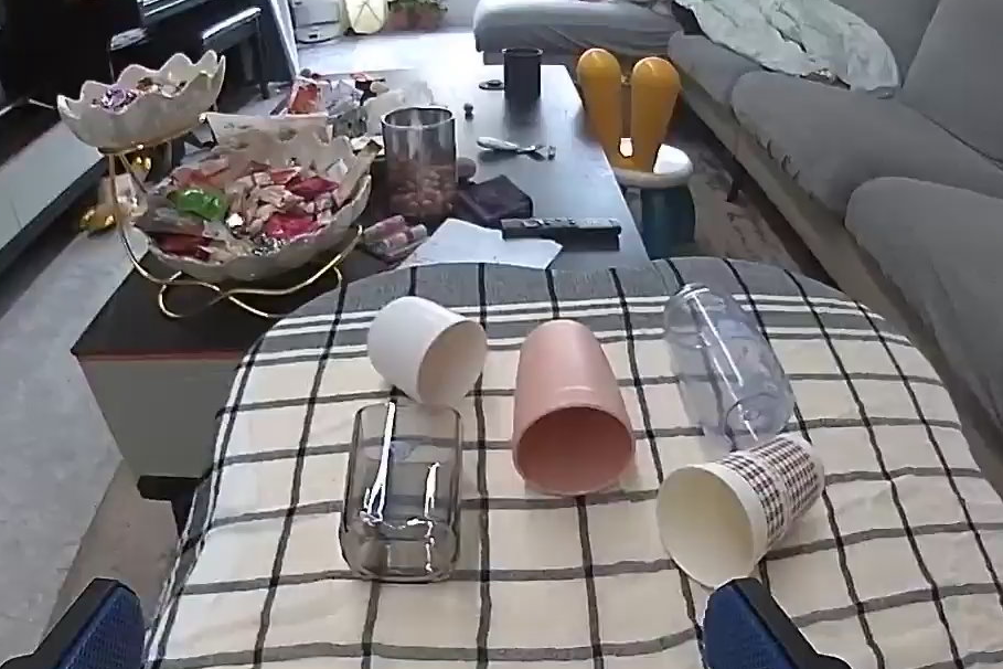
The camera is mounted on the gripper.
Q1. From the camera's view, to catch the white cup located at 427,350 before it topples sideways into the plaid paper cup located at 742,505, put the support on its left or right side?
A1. Right

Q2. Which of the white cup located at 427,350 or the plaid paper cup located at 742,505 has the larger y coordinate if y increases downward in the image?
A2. The plaid paper cup

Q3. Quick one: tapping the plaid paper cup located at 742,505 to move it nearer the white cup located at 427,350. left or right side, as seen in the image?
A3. Right

